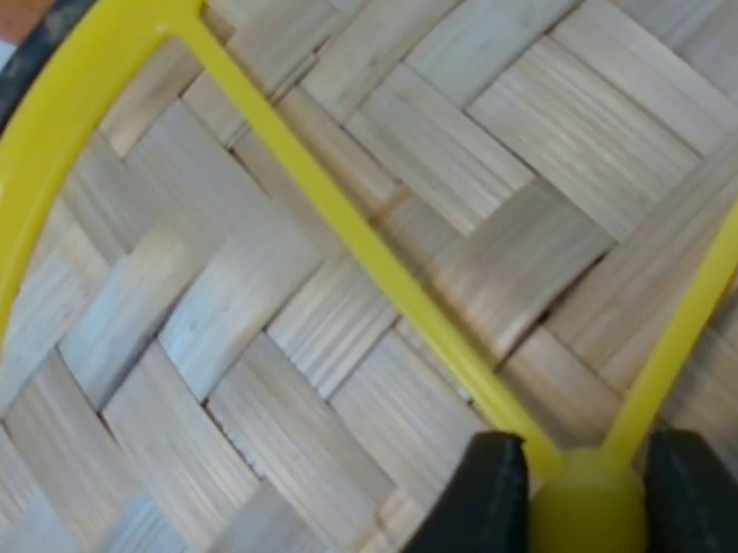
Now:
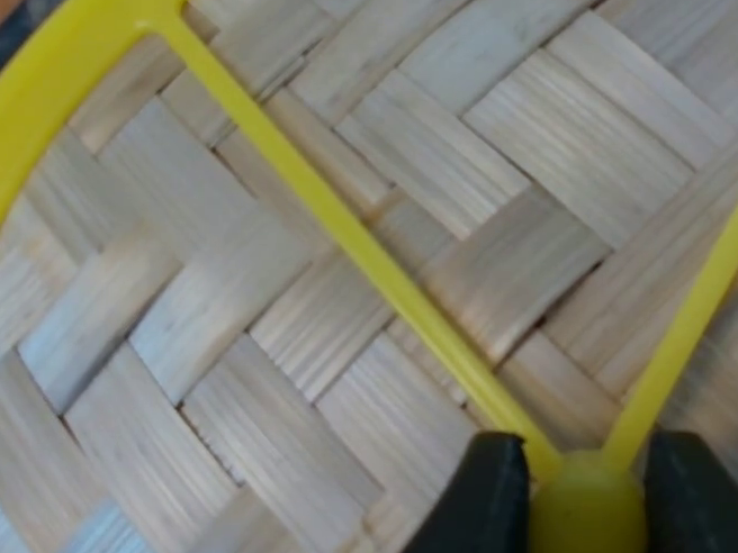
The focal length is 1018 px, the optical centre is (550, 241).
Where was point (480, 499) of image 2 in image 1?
on the gripper
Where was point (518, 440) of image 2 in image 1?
on the gripper
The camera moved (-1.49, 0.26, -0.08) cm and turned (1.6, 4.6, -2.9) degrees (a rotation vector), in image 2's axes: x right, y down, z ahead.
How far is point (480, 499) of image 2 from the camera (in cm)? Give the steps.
In image 1: it moves with the camera, so can't triangulate
Depth by eye: about 9.7 cm
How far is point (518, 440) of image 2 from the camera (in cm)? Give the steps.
In image 1: it moves with the camera, so can't triangulate
Depth by eye: about 11.1 cm
